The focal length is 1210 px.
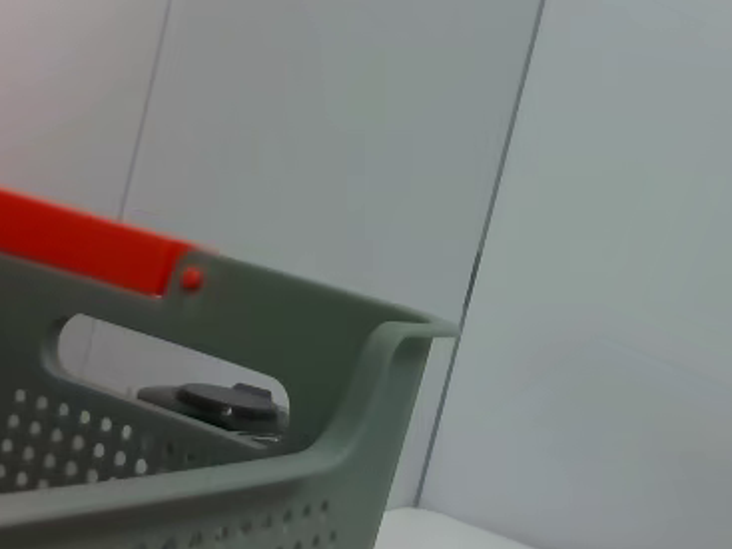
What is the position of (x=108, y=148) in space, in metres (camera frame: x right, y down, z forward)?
(-0.120, -0.059, 0.584)

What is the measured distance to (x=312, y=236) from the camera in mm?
739

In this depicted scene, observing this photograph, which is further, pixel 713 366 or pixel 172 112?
pixel 713 366

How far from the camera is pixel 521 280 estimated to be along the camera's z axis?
0.91 metres

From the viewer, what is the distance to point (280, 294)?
43.8 centimetres

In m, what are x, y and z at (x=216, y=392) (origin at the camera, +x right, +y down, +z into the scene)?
(-0.070, 0.056, 0.579)

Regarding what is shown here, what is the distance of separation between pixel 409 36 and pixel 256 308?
37.8 cm

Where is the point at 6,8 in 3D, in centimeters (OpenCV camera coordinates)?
(-14.7, -11.0, 51.9)

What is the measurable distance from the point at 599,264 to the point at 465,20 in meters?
0.20

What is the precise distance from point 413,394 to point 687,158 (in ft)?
1.82

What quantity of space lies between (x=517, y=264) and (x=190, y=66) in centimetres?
37.2

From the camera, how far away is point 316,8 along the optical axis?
69.1cm

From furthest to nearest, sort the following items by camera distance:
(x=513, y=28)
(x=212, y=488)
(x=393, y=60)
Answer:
(x=513, y=28), (x=393, y=60), (x=212, y=488)

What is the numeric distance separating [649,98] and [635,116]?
16 mm

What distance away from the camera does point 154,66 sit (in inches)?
23.50

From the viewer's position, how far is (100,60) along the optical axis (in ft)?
1.86

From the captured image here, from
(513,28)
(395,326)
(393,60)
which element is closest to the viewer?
(395,326)

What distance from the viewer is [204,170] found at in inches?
25.33

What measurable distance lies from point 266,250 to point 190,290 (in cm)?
24.7

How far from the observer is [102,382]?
2.093ft

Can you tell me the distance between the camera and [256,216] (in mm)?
688

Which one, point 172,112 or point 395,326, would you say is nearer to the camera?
point 395,326

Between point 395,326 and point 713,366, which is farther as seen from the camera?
point 713,366
